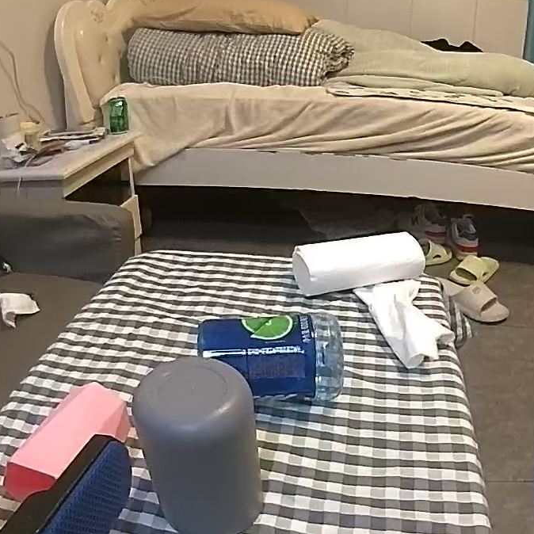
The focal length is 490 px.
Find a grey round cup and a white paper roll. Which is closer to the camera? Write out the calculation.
Grey round cup: pixel (193, 406), depth ≈ 24.2 cm
White paper roll: pixel (391, 256), depth ≈ 53.9 cm
Comparison: 24.2 < 53.9
Answer: grey round cup
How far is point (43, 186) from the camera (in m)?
1.10
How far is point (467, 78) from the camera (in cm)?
191.5
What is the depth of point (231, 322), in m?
0.37
